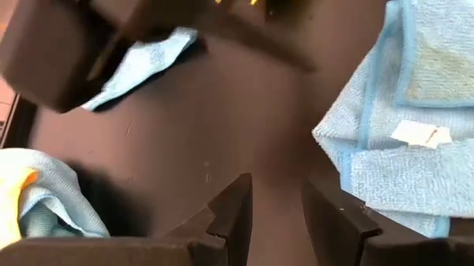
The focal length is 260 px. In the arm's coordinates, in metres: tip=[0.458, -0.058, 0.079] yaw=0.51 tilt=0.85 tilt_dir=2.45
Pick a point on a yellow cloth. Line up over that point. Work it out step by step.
Yellow cloth: pixel (18, 177)
Where the gripper would land: (313, 216)
Gap right in the picture: about -0.237 m
Gap up in the picture: about 0.037 m
Picture right, in the arm's axes = (cos(yaw), sin(yaw)) = (cos(0.51), sin(0.51)) = (0.873, 0.488)
Picture up, in the arm's axes = (-sin(yaw), cos(yaw)) = (-0.488, 0.873)
Move = gap right * picture right + gap up * picture up = -0.237 * (0.873, 0.488) + 0.037 * (-0.488, 0.873) = (-0.225, -0.083) m
Target = tip + move = (0.458, -0.058) + (-0.225, -0.083) = (0.233, -0.141) m
Length of the move = sqrt((-0.225)^2 + (-0.083)^2) = 0.240 m
Lined up already (within 0.02 m)? 0.240 >= 0.02, so no
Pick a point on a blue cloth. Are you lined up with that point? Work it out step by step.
Blue cloth: pixel (150, 58)
Where the gripper would land: (313, 216)
Gap right in the picture: about -0.166 m
Gap up in the picture: about 0.185 m
Picture right, in the arm's axes = (cos(yaw), sin(yaw)) = (cos(0.51), sin(0.51)) = (0.873, 0.488)
Picture up, in the arm's axes = (-sin(yaw), cos(yaw)) = (-0.488, 0.873)
Move = gap right * picture right + gap up * picture up = -0.166 * (0.873, 0.488) + 0.185 * (-0.488, 0.873) = (-0.235, 0.080) m
Target = tip + move = (0.458, -0.058) + (-0.235, 0.080) = (0.223, 0.022) m
Length of the move = sqrt((-0.235)^2 + 0.080^2) = 0.248 m
Lined up (within 0.02 m)? 0.248 >= 0.02, so no
